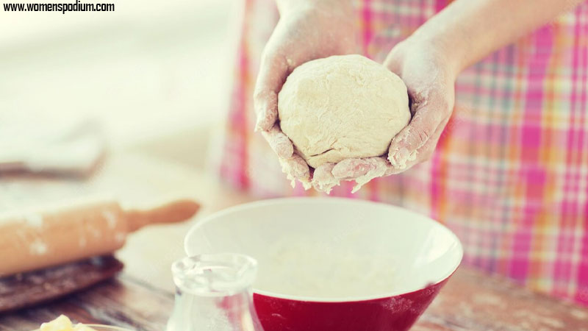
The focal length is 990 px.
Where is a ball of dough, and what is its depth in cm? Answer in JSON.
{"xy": [342, 108], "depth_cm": 92.0}
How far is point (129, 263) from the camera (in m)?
1.072
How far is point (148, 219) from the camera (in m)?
1.078
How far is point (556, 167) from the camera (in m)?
1.224
